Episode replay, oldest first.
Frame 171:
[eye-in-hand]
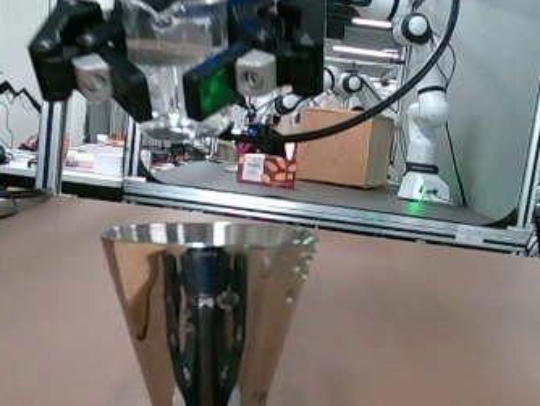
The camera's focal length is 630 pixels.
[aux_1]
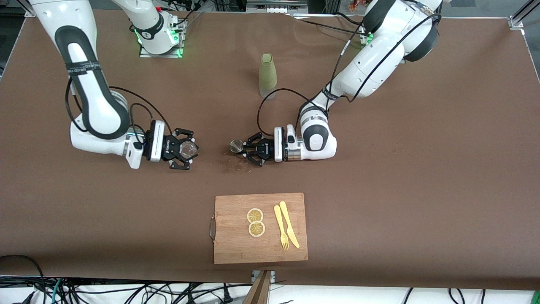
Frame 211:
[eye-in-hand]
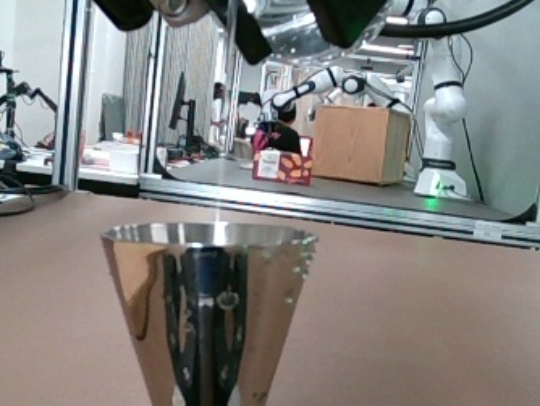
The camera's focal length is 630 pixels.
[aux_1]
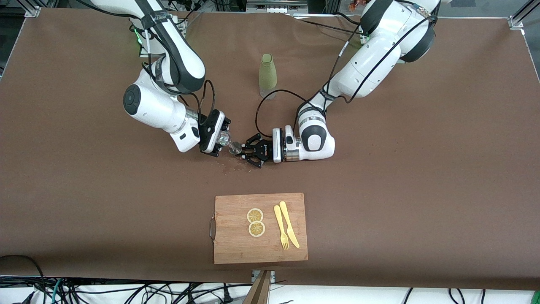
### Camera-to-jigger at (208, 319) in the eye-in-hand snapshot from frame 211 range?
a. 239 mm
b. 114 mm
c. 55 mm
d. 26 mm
b.

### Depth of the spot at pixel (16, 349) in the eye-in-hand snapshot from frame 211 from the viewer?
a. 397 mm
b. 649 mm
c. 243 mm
a.

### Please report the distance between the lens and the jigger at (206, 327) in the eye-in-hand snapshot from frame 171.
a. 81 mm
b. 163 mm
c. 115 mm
c.

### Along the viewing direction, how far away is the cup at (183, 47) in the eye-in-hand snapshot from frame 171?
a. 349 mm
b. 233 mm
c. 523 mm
a.

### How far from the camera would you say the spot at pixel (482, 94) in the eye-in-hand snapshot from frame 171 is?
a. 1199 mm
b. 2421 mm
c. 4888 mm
b.

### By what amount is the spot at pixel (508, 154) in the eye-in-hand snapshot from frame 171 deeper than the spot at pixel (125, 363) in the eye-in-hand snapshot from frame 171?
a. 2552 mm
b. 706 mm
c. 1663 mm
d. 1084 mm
c.

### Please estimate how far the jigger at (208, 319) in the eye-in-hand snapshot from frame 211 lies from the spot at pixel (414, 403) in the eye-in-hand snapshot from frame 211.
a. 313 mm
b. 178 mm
a.

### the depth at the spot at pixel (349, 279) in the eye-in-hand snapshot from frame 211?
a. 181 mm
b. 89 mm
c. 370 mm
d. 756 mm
d.

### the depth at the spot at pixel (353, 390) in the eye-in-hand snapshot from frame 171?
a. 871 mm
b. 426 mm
b.

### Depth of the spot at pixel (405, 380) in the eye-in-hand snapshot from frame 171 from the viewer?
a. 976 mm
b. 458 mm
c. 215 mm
b.

